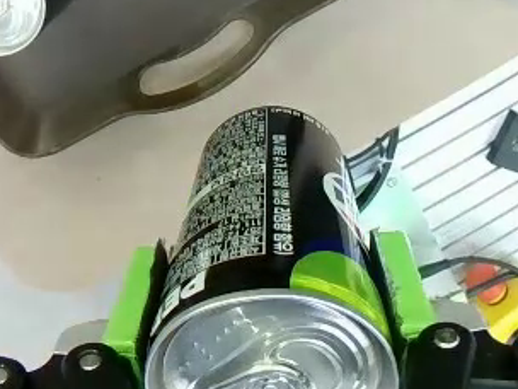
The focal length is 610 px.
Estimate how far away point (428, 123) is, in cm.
61.3
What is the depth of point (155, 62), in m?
0.405
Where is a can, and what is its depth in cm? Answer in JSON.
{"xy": [271, 372], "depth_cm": 10.9}
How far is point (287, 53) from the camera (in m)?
0.416
